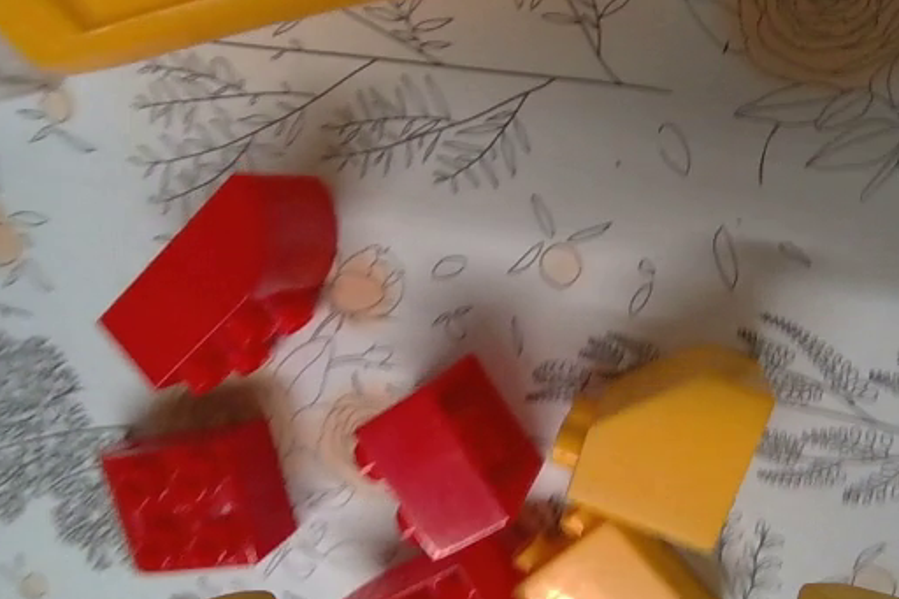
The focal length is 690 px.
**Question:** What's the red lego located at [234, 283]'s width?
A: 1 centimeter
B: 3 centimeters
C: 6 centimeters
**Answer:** B: 3 centimeters

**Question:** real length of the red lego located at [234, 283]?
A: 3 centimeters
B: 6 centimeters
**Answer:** B: 6 centimeters

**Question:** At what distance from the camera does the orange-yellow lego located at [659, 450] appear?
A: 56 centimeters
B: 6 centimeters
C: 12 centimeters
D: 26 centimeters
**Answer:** C: 12 centimeters

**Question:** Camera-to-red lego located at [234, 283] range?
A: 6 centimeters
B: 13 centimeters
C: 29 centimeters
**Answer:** B: 13 centimeters

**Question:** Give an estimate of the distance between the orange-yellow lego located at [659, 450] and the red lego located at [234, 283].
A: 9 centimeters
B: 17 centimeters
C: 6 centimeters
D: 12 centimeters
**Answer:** A: 9 centimeters

